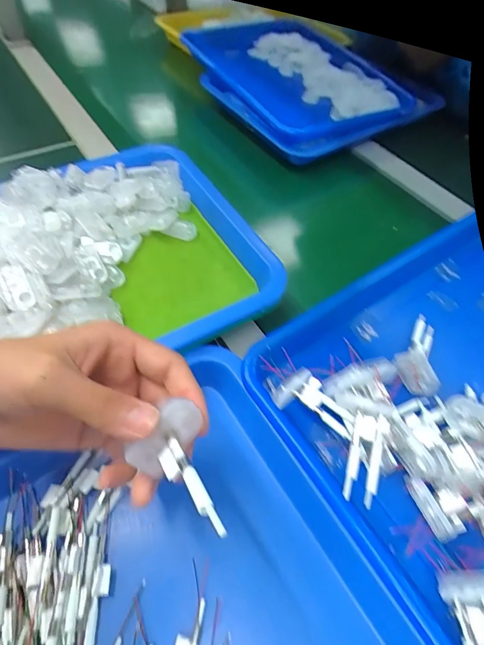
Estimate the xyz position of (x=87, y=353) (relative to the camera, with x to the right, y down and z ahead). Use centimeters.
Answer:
(-7.7, 1.5, 17.6)

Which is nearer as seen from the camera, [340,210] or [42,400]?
[42,400]

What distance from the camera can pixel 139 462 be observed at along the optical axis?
0.161 meters

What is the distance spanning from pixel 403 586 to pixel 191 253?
1.016ft

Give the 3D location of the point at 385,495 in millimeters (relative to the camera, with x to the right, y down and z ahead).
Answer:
(96, 116, 237)

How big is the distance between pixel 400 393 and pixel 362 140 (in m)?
0.414

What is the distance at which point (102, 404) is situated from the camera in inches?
6.18

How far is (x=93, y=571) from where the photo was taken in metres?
0.213

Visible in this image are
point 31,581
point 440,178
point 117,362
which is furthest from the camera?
point 440,178

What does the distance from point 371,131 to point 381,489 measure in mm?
495

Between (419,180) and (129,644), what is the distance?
69.4cm

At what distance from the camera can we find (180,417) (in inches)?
6.42

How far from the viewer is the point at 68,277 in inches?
11.54

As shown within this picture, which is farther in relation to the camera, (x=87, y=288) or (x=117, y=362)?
(x=87, y=288)

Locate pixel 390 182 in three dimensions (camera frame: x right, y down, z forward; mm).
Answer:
(241, -227, 574)

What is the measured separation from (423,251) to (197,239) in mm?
219

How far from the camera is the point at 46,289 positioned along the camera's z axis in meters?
0.281

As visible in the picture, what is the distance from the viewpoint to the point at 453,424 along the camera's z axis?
0.774ft

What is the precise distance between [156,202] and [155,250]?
0.055 metres

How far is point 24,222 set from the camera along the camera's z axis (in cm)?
30.5

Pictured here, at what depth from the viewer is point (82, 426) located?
0.637 feet

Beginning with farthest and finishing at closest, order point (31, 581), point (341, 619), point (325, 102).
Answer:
point (325, 102)
point (341, 619)
point (31, 581)

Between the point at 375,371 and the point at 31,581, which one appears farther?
the point at 375,371
